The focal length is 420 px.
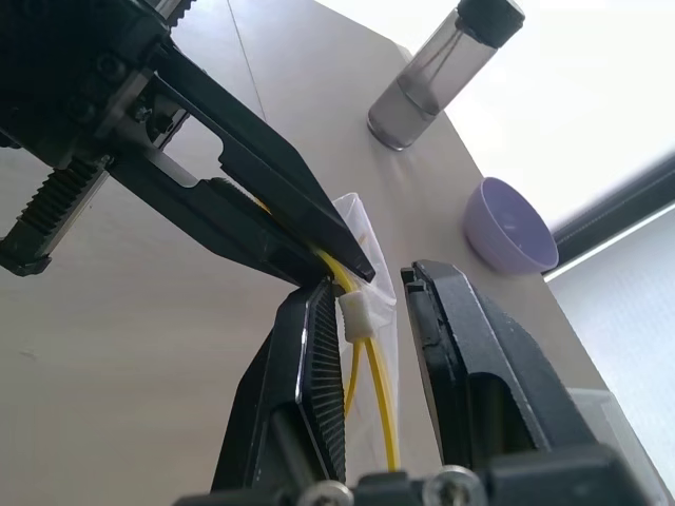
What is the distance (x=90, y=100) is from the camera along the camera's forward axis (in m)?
0.091

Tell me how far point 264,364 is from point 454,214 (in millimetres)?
509

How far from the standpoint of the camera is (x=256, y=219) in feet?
0.351

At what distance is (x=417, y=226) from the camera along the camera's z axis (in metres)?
0.470

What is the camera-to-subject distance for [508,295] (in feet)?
1.737

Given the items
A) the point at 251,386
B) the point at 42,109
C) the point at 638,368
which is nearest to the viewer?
the point at 251,386

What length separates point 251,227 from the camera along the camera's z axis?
0.348ft

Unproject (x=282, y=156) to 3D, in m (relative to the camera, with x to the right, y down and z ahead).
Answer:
(-0.013, -0.024, 0.104)

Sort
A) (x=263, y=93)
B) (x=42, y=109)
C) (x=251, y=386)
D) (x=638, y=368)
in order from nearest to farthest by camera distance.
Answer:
(x=251, y=386)
(x=42, y=109)
(x=263, y=93)
(x=638, y=368)

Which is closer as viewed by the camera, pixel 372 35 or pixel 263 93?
pixel 263 93

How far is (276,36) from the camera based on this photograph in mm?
485

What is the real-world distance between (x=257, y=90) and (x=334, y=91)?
14.1 centimetres

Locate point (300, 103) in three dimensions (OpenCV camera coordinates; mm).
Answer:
(-34, -159, 440)

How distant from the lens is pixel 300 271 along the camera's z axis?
11.1 centimetres

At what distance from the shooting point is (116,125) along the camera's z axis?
0.323 feet

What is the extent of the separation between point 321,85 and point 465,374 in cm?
48.4

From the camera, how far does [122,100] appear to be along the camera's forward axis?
9.4 centimetres

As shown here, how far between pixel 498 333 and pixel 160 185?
3.39 inches

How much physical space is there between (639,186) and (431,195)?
0.426 m

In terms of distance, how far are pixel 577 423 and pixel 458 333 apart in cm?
1.9

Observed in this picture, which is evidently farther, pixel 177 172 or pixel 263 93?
pixel 263 93

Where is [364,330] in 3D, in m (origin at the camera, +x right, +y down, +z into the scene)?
(0.008, 0.019, 0.106)

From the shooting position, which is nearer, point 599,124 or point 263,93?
point 263,93
